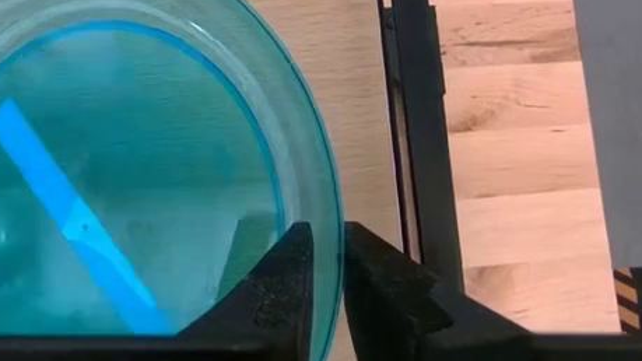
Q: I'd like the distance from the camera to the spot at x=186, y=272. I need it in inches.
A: Roughly 5.7 in
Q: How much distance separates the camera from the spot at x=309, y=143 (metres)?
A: Roughly 0.154 m
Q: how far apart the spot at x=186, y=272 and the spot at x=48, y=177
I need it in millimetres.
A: Roughly 55 mm
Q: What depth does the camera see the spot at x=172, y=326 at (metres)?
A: Roughly 0.142 m
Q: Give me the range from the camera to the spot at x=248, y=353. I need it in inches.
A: Roughly 1.4 in
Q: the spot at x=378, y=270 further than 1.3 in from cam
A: Yep
